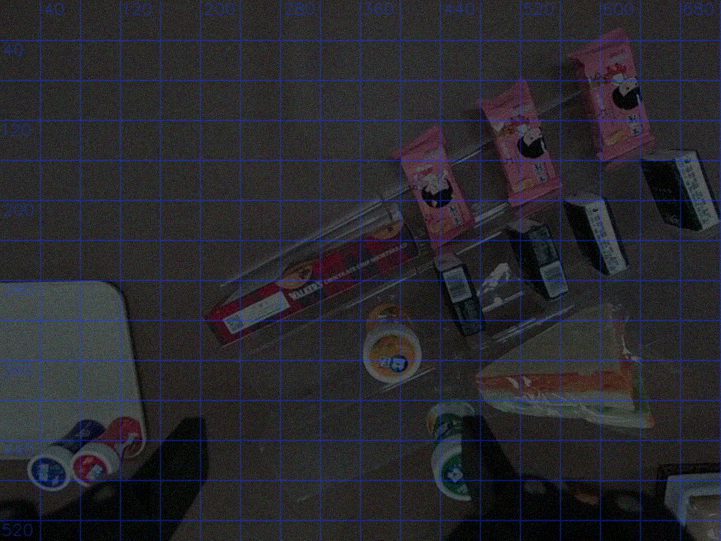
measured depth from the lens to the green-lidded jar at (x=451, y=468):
36cm.
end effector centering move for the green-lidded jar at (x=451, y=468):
Right 8cm; down 14cm.
